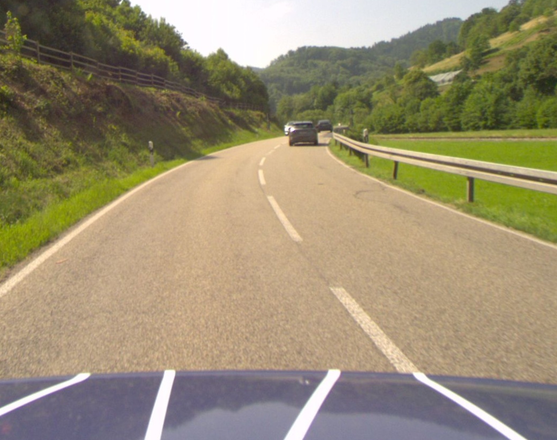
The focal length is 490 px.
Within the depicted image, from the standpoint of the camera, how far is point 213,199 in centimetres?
1105

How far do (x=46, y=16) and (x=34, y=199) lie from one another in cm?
1831

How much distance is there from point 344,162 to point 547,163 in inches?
1101

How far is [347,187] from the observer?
13.4m

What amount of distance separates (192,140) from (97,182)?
53.9ft

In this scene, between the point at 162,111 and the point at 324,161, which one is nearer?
the point at 324,161

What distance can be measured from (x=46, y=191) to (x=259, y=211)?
447cm

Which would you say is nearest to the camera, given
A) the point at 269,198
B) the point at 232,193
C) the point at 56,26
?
the point at 269,198

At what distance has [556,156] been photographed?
46670 mm

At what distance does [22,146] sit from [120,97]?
1070 centimetres

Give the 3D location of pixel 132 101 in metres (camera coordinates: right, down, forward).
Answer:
(-6.98, -5.51, 21.62)

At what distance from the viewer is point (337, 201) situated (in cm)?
1110

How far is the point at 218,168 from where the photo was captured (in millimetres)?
18648

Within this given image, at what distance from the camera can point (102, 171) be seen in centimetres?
1355

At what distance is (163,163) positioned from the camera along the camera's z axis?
18887 mm

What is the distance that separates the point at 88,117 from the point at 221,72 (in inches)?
2298

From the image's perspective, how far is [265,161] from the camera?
70.8 feet

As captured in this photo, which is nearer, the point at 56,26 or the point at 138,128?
the point at 138,128

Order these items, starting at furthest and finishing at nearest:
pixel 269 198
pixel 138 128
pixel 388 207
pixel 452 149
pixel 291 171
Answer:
pixel 452 149 → pixel 138 128 → pixel 291 171 → pixel 269 198 → pixel 388 207

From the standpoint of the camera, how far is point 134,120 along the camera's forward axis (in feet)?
69.3

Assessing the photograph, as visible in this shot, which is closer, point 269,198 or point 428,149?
point 269,198

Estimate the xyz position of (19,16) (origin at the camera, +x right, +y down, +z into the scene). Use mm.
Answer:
(-13424, -10358, 21707)

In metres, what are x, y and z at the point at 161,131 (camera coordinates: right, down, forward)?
(-5.99, -4.36, 23.50)
